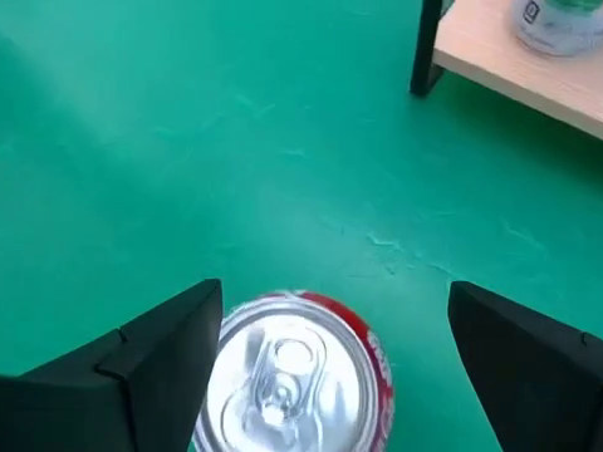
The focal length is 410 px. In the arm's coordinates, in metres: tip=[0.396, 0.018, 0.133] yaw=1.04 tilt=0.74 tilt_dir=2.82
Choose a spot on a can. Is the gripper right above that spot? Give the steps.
Can: at (564, 26)
Going straight down, the gripper lands at: (360, 344)
Error right in the image ~ 0.117 m
Error up in the image ~ 0.153 m
Image right, in the arm's axes = (cos(yaw), sin(yaw)) = (cos(1.04), sin(1.04)) = (0.506, 0.862)
Image up, in the arm's axes = (-sin(yaw), cos(yaw)) = (-0.862, 0.506)
Move = error right * image right + error up * image up = 0.117 * (0.506, 0.862) + 0.153 * (-0.862, 0.506) = (-0.073, 0.178) m
Goal = tip + move = (0.396, 0.018) + (-0.073, 0.178) = (0.323, 0.196) m
Distance to move = sqrt((-0.073)**2 + 0.178**2) = 0.192 m
Lined up (within 0.02 m)? 0.192 >= 0.02, so no
